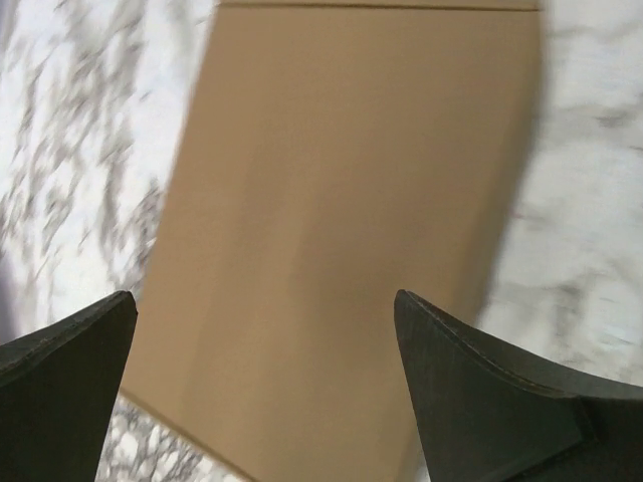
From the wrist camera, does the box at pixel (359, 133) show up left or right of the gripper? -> right
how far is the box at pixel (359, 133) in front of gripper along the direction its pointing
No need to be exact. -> Around 10 centimeters to go.
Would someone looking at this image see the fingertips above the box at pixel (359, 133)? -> No.
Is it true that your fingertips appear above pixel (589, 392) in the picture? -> Yes.
